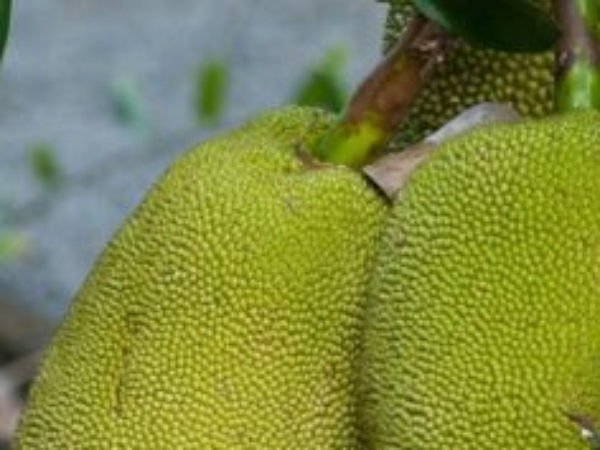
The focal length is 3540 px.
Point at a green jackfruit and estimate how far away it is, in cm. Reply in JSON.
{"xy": [202, 441], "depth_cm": 214.5}
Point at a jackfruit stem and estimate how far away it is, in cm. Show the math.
Location: (385, 97)
Endpoints: (334, 163), (438, 26)
Apparent size = √((438 - 334)² + (163 - 26)²) = 172 px
Actual size ≈ 10.9 cm
Distance = focal length · actual size / apparent size = 3540 · 10.9 / 172 = 224.3 cm
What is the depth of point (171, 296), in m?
2.188
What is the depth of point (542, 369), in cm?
200.3
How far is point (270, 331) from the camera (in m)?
2.162
